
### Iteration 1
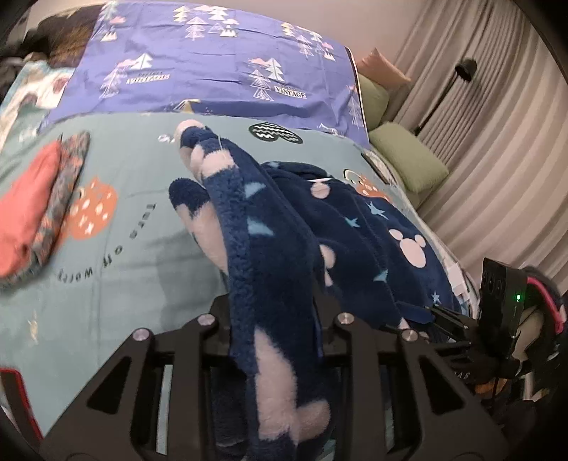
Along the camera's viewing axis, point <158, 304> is 0.171 meters out.

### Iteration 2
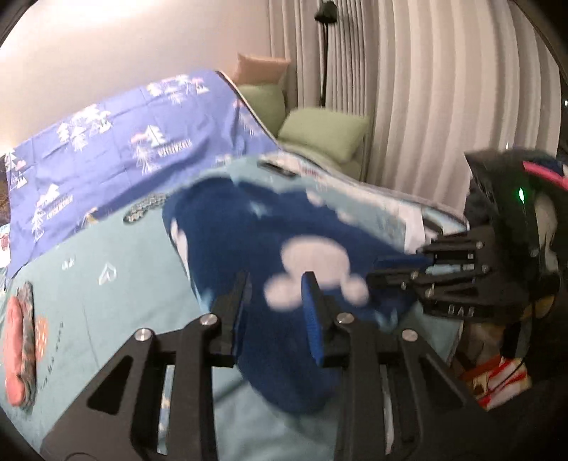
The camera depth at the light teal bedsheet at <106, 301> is 0.247 meters.
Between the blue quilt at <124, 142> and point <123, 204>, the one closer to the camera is point <123, 204>.
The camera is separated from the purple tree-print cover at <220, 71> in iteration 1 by 0.664 meters.
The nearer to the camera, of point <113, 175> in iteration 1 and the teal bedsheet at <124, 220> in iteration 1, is the teal bedsheet at <124, 220> in iteration 1.
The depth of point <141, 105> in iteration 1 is 0.492 meters.
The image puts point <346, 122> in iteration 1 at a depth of 0.969 meters.
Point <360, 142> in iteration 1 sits 0.973 meters from the camera.
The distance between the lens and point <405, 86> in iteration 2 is 0.804 meters.
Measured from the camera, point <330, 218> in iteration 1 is 0.255 meters away.
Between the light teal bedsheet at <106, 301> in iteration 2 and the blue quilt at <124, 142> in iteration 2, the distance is 0.844 meters.
